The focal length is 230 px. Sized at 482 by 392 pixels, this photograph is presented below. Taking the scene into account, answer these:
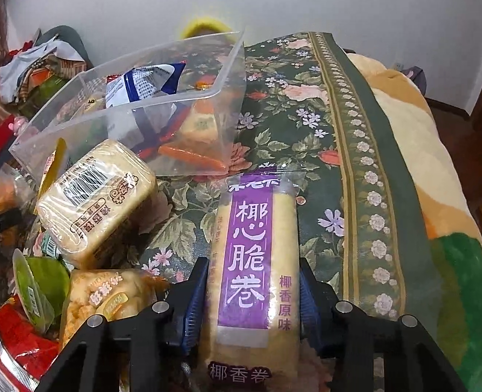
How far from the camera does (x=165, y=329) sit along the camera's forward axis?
6.4cm

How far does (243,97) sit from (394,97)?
0.197 metres

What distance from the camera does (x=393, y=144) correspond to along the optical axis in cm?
16.7

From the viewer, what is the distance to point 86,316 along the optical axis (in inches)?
3.08

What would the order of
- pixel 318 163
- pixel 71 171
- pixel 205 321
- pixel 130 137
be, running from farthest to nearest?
pixel 318 163 > pixel 130 137 > pixel 71 171 > pixel 205 321

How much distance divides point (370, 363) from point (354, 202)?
11.2cm

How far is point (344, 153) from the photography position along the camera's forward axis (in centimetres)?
16.8

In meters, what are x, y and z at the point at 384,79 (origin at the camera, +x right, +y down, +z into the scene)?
(0.210, -0.179, 0.255)

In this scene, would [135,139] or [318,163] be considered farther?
[318,163]

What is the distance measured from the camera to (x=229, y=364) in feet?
0.226

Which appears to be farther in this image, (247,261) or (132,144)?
(132,144)

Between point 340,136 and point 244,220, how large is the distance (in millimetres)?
129

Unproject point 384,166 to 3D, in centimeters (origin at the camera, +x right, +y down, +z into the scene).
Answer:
(11.3, -2.5, 15.2)

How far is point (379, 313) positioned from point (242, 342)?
77mm

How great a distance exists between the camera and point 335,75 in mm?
272

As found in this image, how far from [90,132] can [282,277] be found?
0.520 feet

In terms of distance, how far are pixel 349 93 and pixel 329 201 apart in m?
0.169

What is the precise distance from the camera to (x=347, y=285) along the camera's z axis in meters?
0.108

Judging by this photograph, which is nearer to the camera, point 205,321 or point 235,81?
point 205,321

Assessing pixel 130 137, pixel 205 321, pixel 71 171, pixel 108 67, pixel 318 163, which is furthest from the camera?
pixel 108 67

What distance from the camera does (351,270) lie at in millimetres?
112

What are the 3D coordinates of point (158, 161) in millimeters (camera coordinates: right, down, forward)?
(-61, -26, 160)

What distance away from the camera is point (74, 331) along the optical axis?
0.071 m
